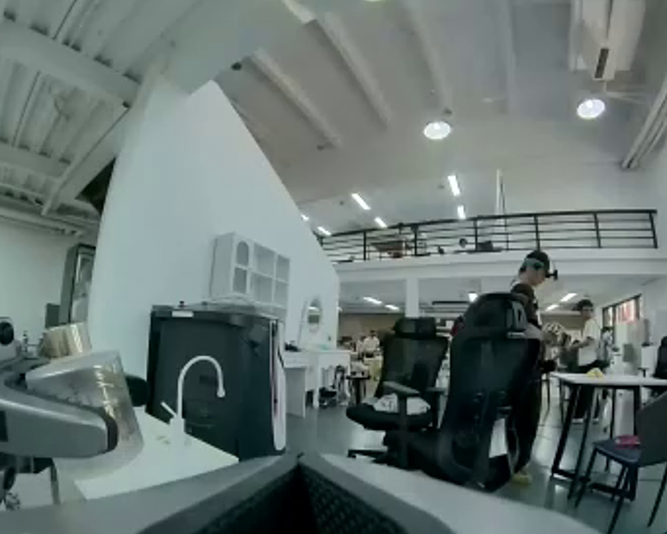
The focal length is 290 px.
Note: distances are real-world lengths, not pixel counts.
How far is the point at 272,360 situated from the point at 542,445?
2654mm

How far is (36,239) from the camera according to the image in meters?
2.725

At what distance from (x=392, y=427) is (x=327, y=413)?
1.807 metres

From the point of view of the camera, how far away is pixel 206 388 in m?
1.081

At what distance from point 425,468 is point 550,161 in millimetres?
6314

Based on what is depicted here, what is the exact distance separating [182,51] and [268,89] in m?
4.501

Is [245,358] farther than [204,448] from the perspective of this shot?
Yes

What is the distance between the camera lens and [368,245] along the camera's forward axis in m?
6.448

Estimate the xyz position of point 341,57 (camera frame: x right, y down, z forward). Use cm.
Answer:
(19.7, -367.2, 474.9)

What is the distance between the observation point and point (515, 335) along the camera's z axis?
1002 mm

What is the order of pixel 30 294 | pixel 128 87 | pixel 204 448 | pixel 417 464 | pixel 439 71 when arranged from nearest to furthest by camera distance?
pixel 204 448
pixel 417 464
pixel 128 87
pixel 30 294
pixel 439 71

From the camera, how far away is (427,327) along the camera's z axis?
2065 millimetres

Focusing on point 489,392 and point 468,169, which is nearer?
point 489,392

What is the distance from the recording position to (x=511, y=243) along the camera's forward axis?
5.277m

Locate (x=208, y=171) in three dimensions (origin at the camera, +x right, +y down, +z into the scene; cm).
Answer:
(-112.9, -90.9, 255.1)

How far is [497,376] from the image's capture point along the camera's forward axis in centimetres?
107.6

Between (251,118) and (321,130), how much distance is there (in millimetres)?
1428

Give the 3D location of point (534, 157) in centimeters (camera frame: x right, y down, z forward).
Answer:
(392.4, -221.4, 520.8)

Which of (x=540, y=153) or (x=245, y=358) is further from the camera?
(x=540, y=153)

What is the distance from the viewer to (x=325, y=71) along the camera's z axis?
16.361 ft

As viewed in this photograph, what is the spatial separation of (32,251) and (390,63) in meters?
6.133

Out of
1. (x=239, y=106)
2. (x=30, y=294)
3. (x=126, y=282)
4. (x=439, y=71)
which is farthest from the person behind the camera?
(x=239, y=106)

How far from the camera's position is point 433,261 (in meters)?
5.624
